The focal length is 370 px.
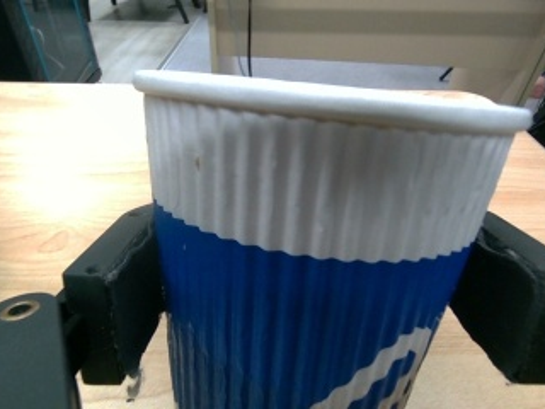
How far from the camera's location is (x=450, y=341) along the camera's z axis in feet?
0.46

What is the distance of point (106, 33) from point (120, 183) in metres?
2.87

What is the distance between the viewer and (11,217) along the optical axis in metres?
0.18

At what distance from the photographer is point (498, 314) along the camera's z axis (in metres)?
0.07

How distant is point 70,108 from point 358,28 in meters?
1.17

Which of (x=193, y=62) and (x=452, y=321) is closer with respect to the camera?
(x=452, y=321)

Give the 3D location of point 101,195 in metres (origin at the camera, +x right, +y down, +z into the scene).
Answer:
(-0.093, -0.005, 0.201)

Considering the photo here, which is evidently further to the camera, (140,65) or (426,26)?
(140,65)

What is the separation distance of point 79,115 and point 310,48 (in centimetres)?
114.7

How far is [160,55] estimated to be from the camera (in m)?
2.26

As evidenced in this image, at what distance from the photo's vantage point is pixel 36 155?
0.751 feet

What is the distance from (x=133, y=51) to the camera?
229.2 centimetres

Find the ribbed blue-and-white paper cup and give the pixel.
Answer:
(322, 256)

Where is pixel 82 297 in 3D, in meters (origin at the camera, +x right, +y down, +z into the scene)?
(-0.034, 0.016, 0.065)

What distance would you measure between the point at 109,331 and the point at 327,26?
4.379 feet

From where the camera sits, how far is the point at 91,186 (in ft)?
0.68

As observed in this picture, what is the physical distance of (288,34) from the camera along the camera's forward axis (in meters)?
1.25

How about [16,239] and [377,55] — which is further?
[377,55]
